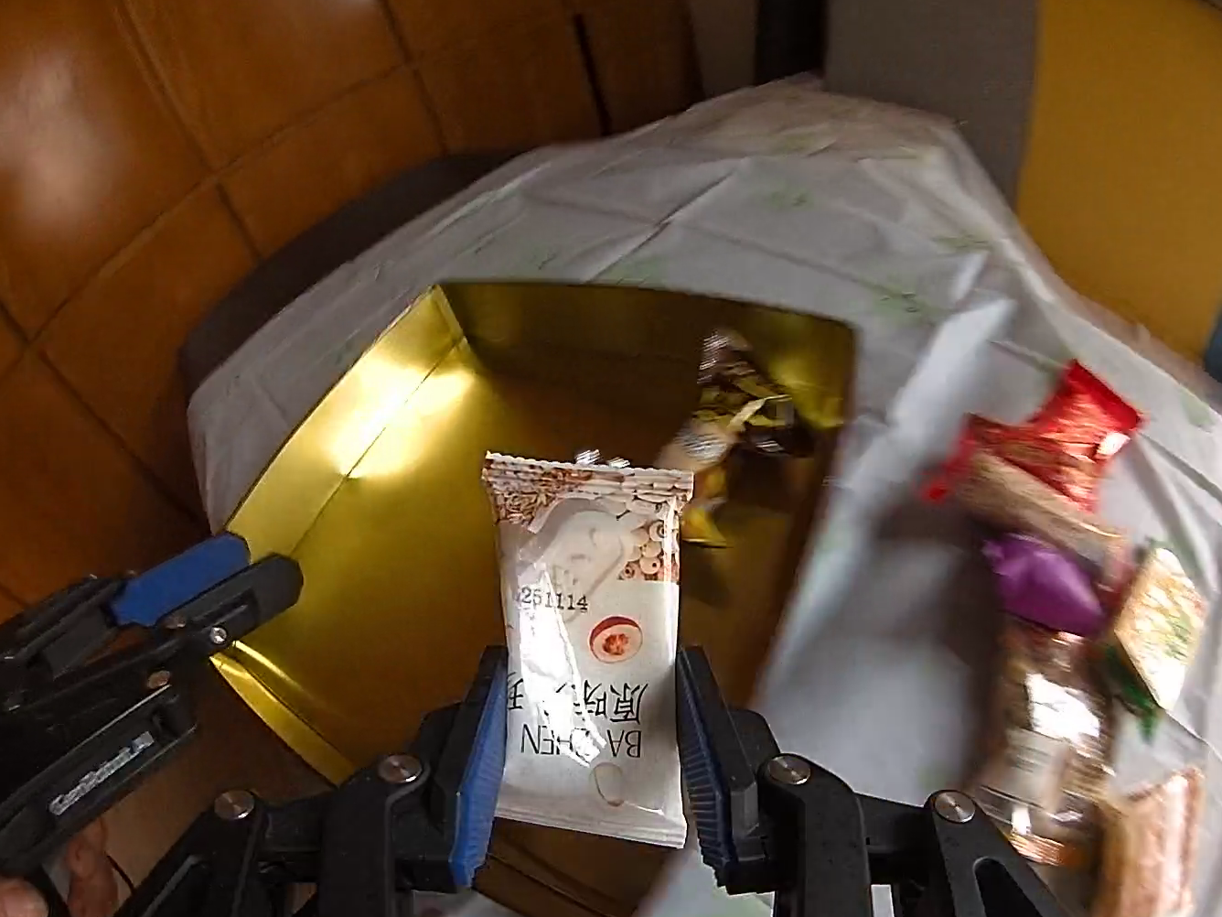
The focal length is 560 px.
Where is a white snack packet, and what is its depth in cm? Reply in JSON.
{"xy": [585, 587], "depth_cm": 11.7}
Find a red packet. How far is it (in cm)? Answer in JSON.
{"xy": [1051, 433], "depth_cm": 21.3}
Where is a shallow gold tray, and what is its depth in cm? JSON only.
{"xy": [374, 534], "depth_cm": 30.4}
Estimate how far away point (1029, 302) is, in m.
0.282
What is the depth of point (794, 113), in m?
0.577
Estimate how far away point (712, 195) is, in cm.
43.6
